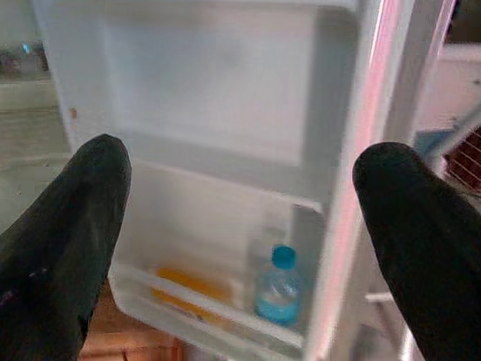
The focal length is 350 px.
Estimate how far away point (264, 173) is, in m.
0.40
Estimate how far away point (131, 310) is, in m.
0.59
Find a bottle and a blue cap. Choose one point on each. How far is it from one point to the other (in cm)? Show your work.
Bottle: pixel (279, 291), depth ≈ 44.5 cm
Blue cap: pixel (282, 253), depth ≈ 43.2 cm
Gap in the image plane ≈ 5.3 cm
Depth gap = 44.5 - 43.2 = 1.3 cm
Distance = sqrt(gap in the image plane^2 + depth gap^2) = sqrt(5.3^2 + 1.3^2) = 5.5 cm
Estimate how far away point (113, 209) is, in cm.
8.5
